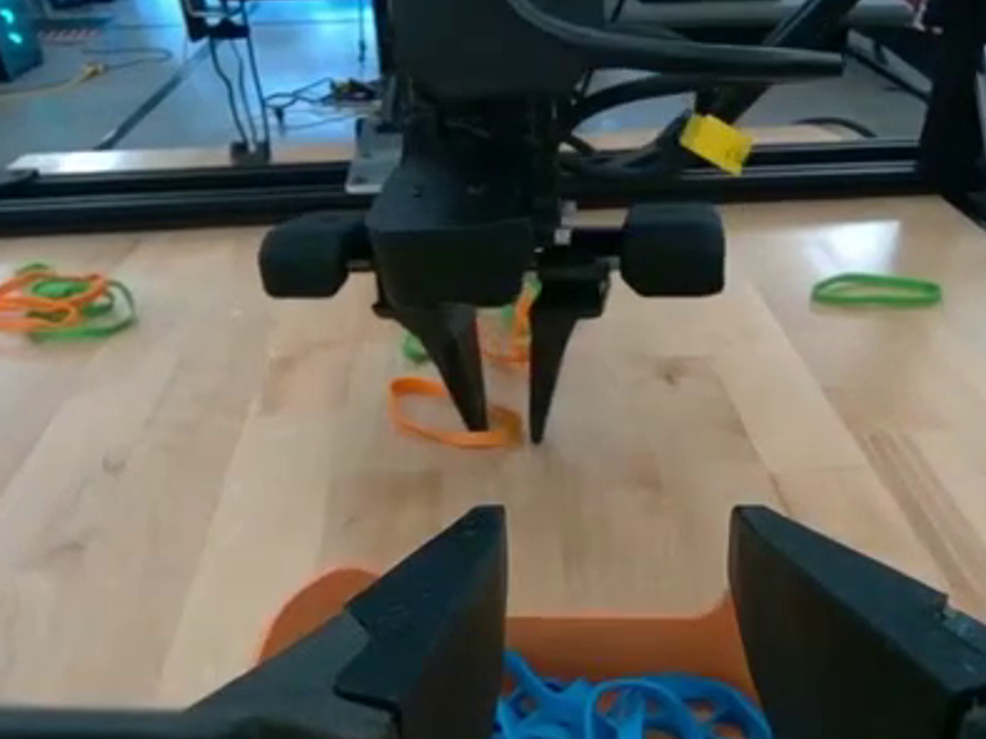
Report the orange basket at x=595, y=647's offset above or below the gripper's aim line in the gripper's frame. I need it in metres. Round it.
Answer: Down 0.09 metres
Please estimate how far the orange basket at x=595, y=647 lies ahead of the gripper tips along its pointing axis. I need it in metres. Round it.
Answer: Around 0.11 metres
